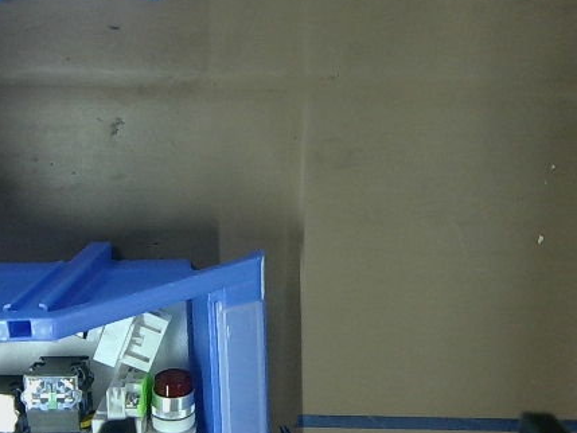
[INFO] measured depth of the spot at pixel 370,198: 412mm.
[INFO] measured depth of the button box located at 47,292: 309mm.
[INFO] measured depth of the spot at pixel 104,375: 398mm.
